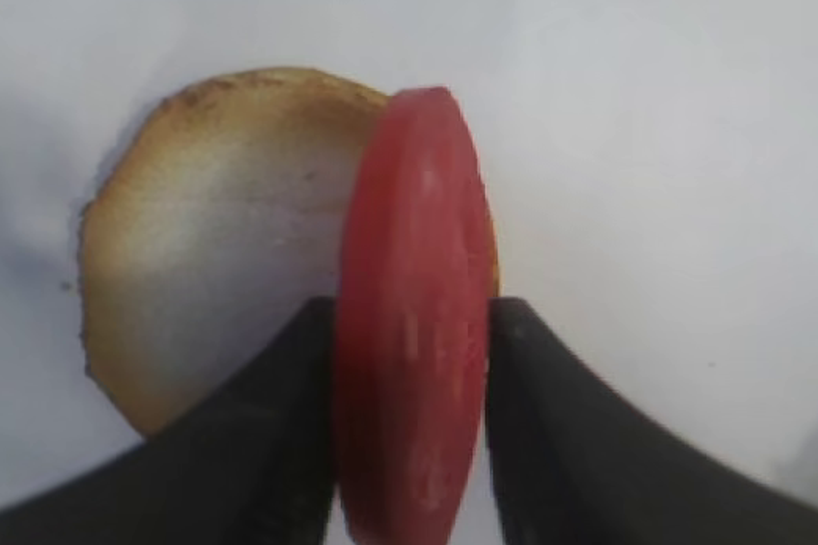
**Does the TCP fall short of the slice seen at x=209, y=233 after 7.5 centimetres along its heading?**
no

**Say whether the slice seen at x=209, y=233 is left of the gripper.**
yes

